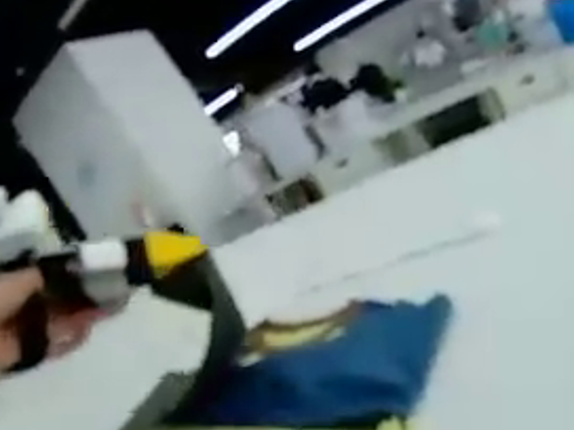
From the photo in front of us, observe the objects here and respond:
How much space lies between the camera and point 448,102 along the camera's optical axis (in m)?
2.436

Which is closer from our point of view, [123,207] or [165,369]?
[165,369]

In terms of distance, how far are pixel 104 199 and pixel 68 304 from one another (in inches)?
123.94

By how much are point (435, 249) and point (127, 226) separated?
9.881 ft

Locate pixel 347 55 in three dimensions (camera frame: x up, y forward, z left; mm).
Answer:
(2444, 6449, -993)

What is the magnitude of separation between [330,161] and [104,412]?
215.5 cm

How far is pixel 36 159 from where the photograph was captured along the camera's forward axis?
3.325 meters

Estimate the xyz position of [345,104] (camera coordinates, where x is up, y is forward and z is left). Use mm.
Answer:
(670, 2603, -363)

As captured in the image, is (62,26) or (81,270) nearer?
(81,270)

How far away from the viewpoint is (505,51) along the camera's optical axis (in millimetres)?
5082

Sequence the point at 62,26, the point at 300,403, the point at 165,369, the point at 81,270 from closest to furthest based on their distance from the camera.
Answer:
the point at 81,270
the point at 300,403
the point at 165,369
the point at 62,26

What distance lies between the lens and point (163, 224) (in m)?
3.072

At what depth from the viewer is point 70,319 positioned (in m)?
0.307

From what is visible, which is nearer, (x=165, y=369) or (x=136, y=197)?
(x=165, y=369)

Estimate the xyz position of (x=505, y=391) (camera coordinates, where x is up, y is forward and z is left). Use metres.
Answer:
(-0.096, 0.235, -0.140)

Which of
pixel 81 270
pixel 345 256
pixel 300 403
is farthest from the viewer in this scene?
pixel 345 256

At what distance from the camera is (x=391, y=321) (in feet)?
1.271

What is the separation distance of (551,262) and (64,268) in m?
0.398

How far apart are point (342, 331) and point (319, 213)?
0.683 m

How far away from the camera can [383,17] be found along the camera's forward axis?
6156 mm

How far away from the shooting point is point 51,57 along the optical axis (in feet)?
10.029

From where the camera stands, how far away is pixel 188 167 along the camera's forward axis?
10.699 feet

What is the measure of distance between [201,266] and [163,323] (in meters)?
0.616
